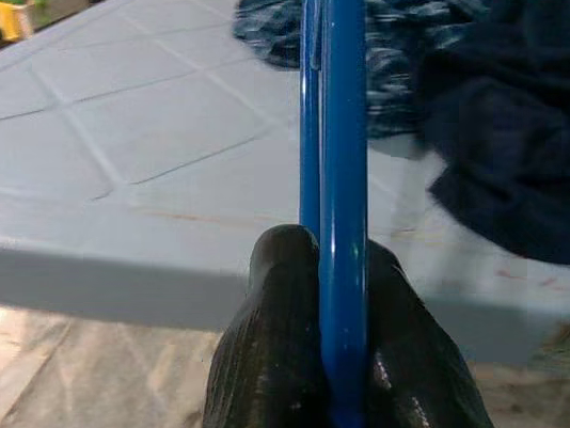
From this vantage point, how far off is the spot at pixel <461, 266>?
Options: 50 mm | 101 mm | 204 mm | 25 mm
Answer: 204 mm
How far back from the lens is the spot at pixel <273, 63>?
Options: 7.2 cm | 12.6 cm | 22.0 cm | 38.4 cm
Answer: 38.4 cm
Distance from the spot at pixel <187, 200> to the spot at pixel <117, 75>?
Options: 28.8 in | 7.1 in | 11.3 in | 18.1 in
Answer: 7.1 in
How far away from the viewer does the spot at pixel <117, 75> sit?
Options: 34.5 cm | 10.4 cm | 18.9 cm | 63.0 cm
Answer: 34.5 cm
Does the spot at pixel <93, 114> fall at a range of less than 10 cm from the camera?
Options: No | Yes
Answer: No
